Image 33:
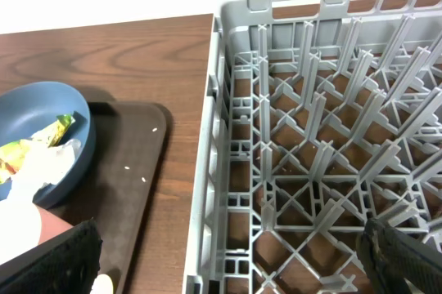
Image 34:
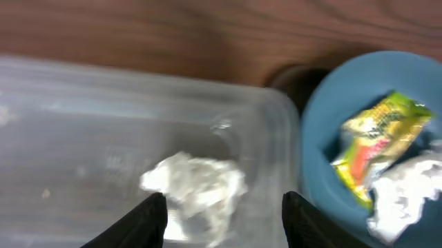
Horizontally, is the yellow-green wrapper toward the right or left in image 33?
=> left
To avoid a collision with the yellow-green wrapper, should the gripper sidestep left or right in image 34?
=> left
